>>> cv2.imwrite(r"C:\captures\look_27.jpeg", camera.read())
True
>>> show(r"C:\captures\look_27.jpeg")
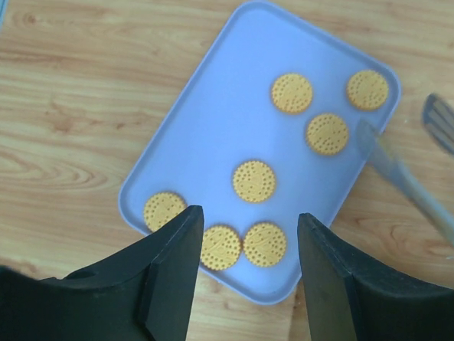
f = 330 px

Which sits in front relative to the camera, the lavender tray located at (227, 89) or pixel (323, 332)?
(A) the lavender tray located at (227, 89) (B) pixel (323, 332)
B
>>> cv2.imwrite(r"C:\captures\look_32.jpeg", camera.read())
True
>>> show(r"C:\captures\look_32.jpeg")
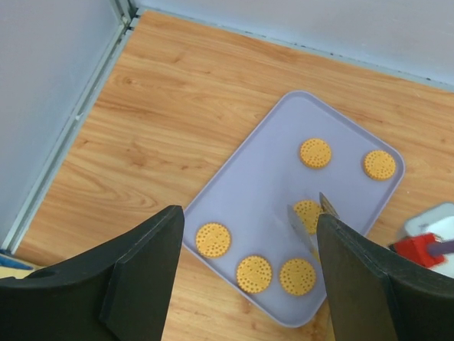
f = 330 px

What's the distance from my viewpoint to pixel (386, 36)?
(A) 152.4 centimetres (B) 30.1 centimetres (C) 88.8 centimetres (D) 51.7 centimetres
D
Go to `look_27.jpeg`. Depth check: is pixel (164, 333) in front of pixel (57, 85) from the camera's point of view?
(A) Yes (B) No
A
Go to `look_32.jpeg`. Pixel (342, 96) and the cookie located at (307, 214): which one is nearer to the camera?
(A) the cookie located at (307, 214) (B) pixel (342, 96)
A
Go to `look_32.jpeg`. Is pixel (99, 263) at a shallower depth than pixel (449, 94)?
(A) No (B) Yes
B
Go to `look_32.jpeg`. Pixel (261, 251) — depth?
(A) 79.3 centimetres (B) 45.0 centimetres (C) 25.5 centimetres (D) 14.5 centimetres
B
